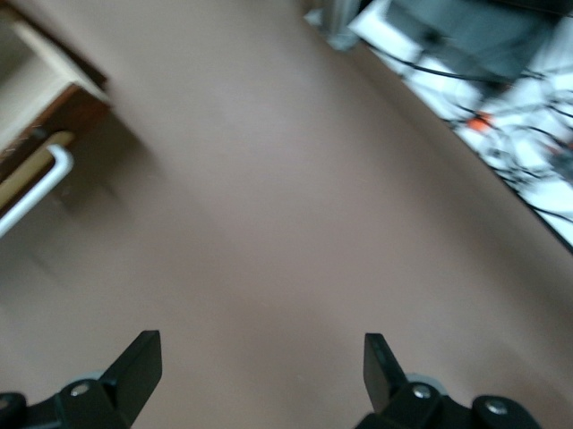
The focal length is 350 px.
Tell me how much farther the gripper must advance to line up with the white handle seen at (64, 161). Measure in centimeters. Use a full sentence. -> The fingertips would draw level with the white handle seen at (64, 161) after a forward move of 27.0 centimeters.
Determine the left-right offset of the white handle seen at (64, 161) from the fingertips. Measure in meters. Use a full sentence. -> For the fingers to line up with the white handle seen at (64, 161), the hand should shift 0.259 meters left.
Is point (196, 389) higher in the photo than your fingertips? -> No.
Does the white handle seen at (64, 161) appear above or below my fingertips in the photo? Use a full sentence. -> In the photo, the white handle seen at (64, 161) is above the fingertips.
